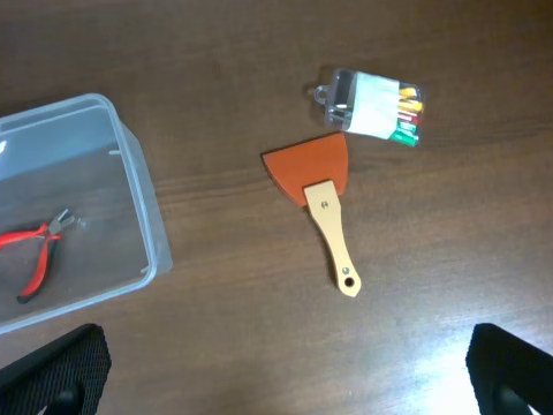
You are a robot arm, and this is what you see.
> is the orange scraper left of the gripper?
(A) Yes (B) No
(B)
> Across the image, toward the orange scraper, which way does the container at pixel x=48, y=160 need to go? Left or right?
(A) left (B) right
(B)
